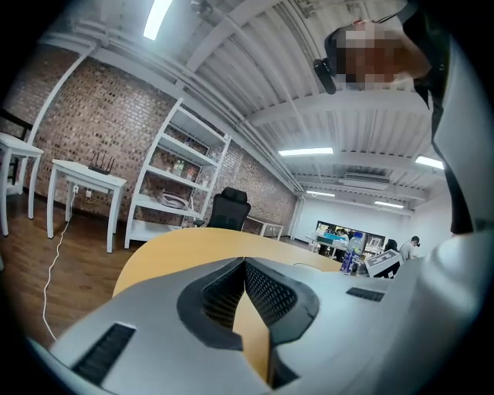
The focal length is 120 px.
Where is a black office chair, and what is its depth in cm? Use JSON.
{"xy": [231, 208], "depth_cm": 145.9}
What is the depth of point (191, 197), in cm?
201.9
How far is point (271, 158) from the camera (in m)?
3.171
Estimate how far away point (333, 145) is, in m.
2.282
